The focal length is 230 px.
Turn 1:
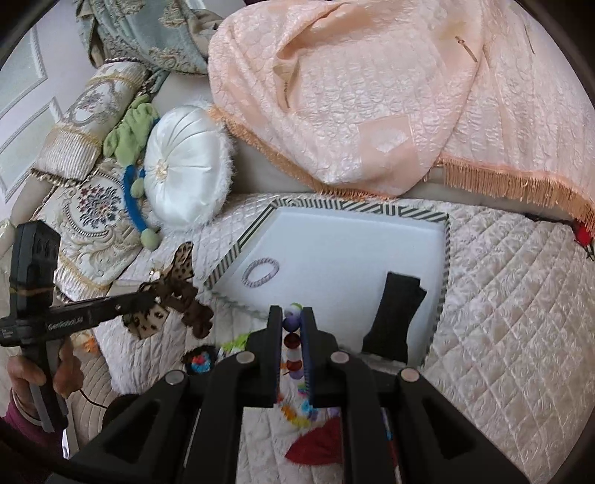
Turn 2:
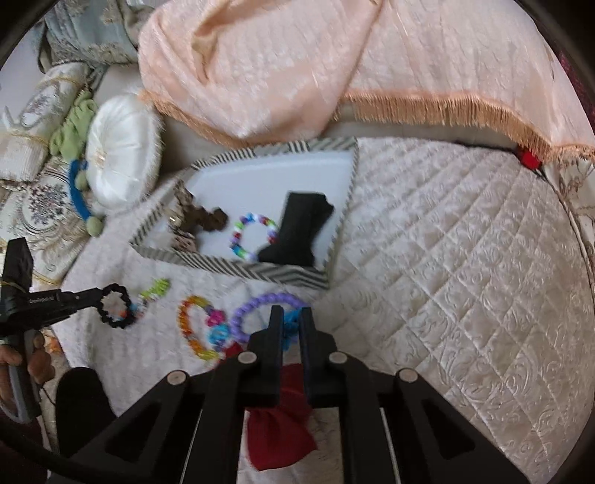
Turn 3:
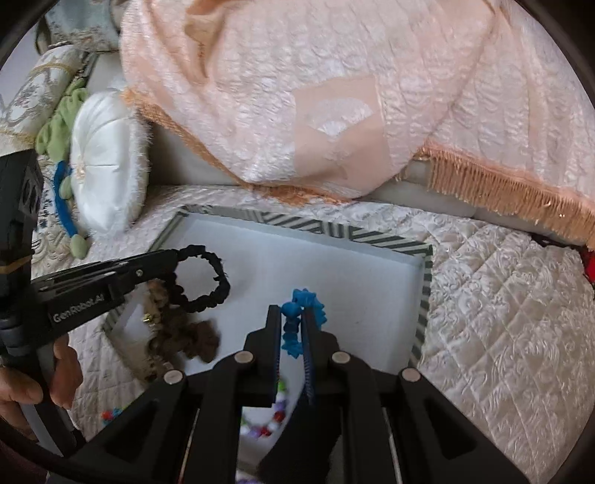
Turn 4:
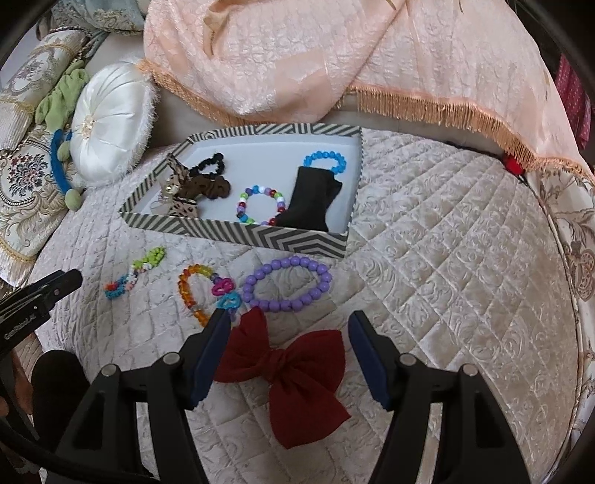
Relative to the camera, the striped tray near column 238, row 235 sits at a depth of 0.223 m.
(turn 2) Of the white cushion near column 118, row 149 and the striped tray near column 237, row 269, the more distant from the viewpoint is the white cushion.
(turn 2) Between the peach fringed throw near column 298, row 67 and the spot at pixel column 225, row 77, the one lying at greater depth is the spot at pixel column 225, row 77.
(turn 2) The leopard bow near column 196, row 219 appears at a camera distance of 0.293 m.
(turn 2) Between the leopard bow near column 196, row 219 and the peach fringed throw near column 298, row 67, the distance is 0.300 m.
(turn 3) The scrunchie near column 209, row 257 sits 0.185 m from the camera.
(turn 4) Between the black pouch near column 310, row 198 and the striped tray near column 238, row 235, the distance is 0.080 m.
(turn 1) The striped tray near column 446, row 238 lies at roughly 0.252 m from the camera.
